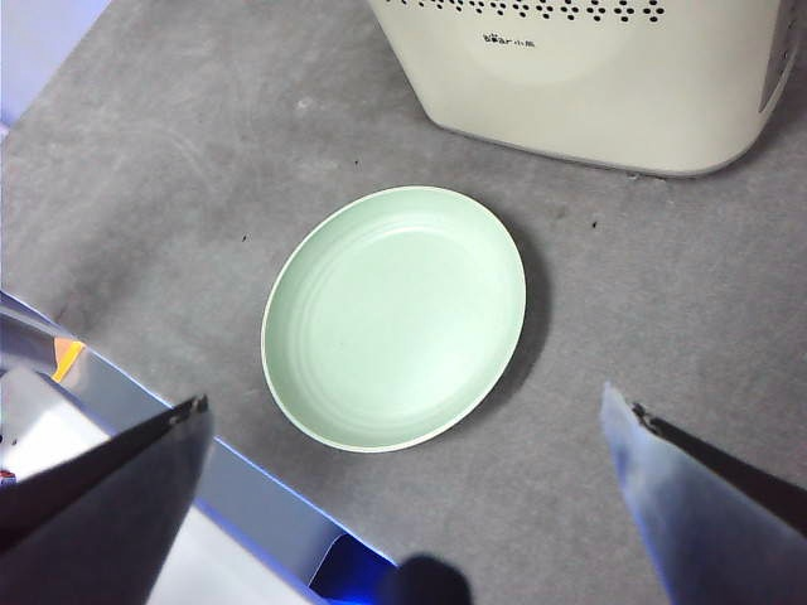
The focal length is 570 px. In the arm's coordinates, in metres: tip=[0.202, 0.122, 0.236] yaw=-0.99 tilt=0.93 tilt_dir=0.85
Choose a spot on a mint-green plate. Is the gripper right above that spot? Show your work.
Mint-green plate: at (394, 318)
Spot straight below the gripper: (544, 536)
Offset right in the picture ≈ -0.088 m
Offset up in the picture ≈ 0.146 m
Picture right, in the arm's axes = (cos(yaw), sin(yaw)) = (cos(-0.99), sin(-0.99)) = (0.549, -0.836)
Picture up, in the arm's axes = (-sin(yaw), cos(yaw)) = (0.836, 0.549)
Move = offset right × picture right + offset up × picture up = -0.088 × (0.549, -0.836) + 0.146 × (0.836, 0.549) = (0.074, 0.154) m
New position = tip + move = (0.202, 0.122) + (0.074, 0.154) = (0.276, 0.276) m
Distance to move = √(0.074² + 0.154²) = 0.171 m
Lined up (within 0.02 m)? 0.171 ≥ 0.02, so no
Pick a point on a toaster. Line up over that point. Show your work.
Toaster: at (657, 87)
Spot straight below the gripper: (544, 536)
Offset right in the picture ≈ 0.096 m
Offset up in the picture ≈ 0.205 m
Picture right, in the arm's axes = (cos(yaw), sin(yaw)) = (cos(-0.99), sin(-0.99)) = (0.549, -0.836)
Picture up, in the arm's axes = (-sin(yaw), cos(yaw)) = (0.836, 0.549)
Move = offset right × picture right + offset up × picture up = 0.096 × (0.549, -0.836) + 0.205 × (0.836, 0.549) = (0.224, 0.032) m
New position = tip + move = (0.202, 0.122) + (0.224, 0.032) = (0.426, 0.154) m
Distance to move = √(0.224² + 0.032²) = 0.226 m
Lined up before the move (within 0.02 m)? 0.226 ≥ 0.02, so no
